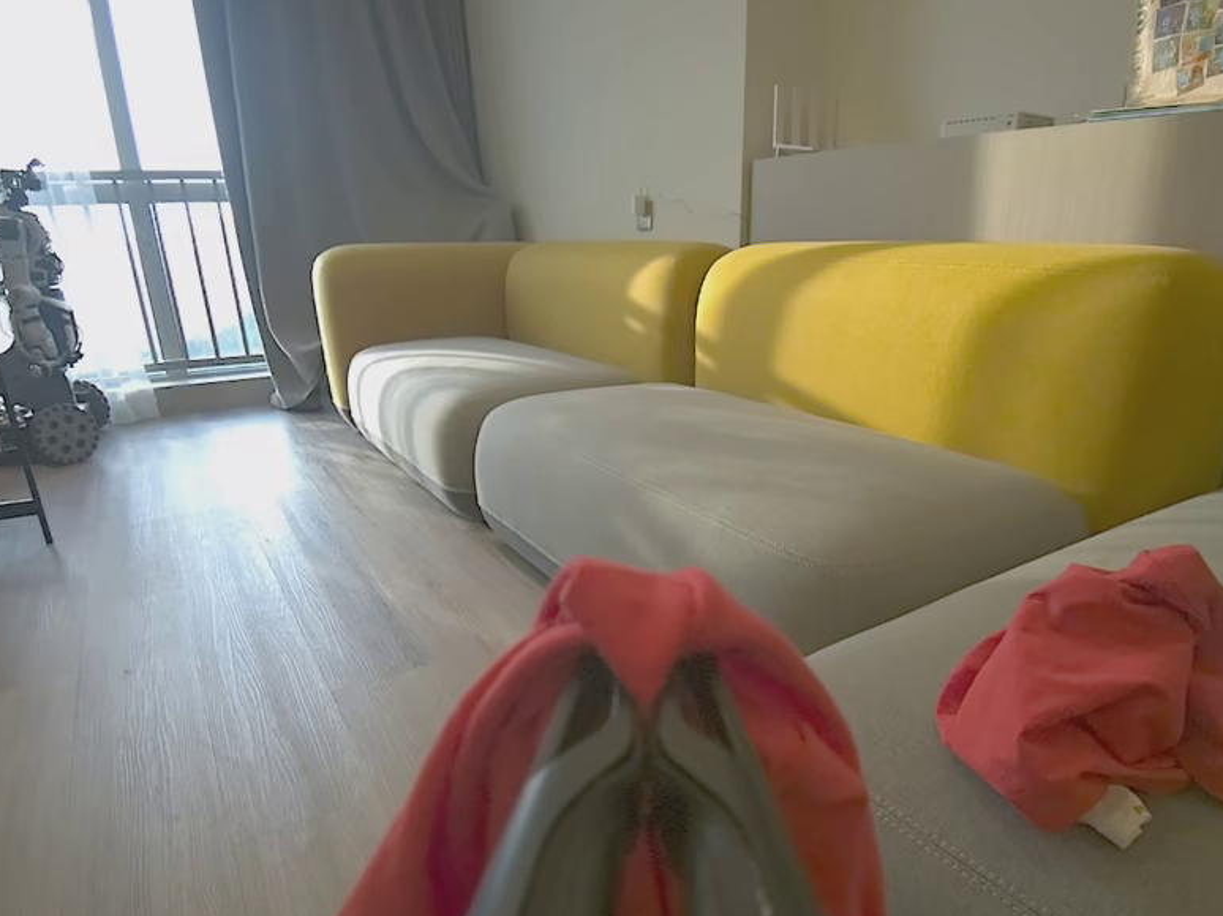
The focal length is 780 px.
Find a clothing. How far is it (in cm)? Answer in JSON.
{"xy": [1110, 695], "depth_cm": 43.2}
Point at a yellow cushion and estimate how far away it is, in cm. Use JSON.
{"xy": [1040, 356], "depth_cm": 115.3}
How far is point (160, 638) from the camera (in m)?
1.433
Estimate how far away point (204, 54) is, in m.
2.953
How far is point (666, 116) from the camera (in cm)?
232.1
